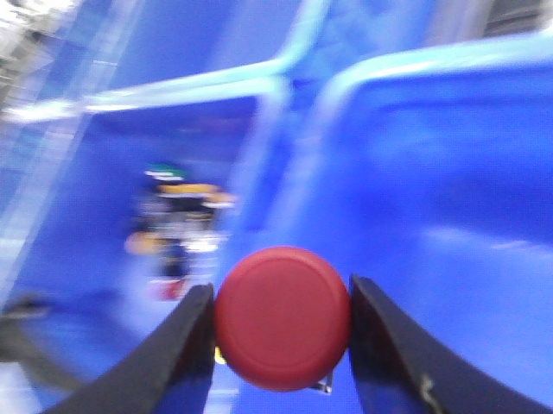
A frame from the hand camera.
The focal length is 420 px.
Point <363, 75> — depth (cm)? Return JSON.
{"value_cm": 23.4}

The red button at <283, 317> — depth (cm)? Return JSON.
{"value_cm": 11.9}

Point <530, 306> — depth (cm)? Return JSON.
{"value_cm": 27.5}

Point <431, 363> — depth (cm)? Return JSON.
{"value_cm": 7.4}

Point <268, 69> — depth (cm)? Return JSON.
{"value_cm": 28.9}

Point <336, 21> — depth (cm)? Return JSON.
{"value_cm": 31.9}

